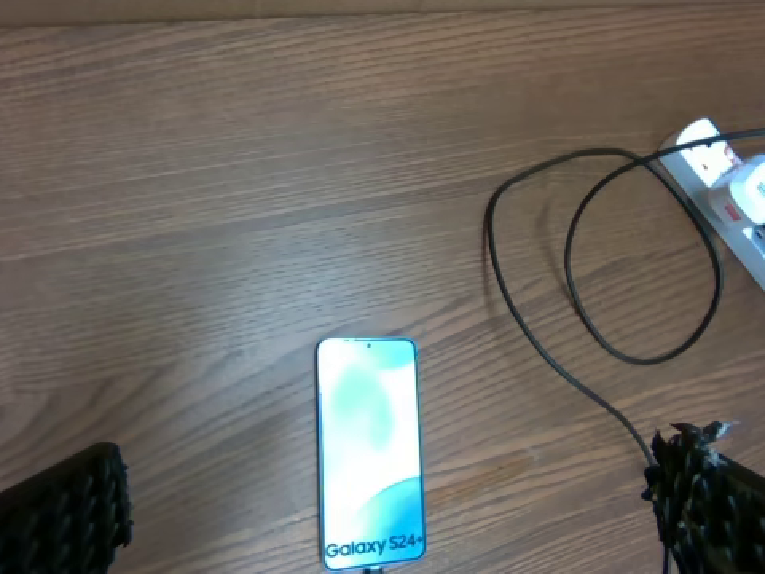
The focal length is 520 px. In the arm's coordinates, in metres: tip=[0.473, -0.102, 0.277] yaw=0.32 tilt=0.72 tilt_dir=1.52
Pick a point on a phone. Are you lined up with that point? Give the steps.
Phone: pixel (367, 367)
Going straight down, the gripper lands at: (253, 415)
Gap right in the image ≈ 0.079 m
Gap up in the image ≈ 0.034 m
Image right, in the arm's axes = (cos(yaw), sin(yaw)) = (cos(0.32), sin(0.32)) = (0.949, 0.315)
Image up, in the arm's axes = (-sin(yaw), cos(yaw)) = (-0.315, 0.949)
Move = gap right · image right + gap up · image up = 0.079 · (0.949, 0.315) + 0.034 · (-0.315, 0.949) = (0.064, 0.057) m
Target = tip + move = (0.473, -0.102) + (0.064, 0.057) = (0.537, -0.045) m
Distance to move = √(0.064² + 0.057²) = 0.086 m
Lined up (within 0.02 m)? 0.086 ≥ 0.02, so no
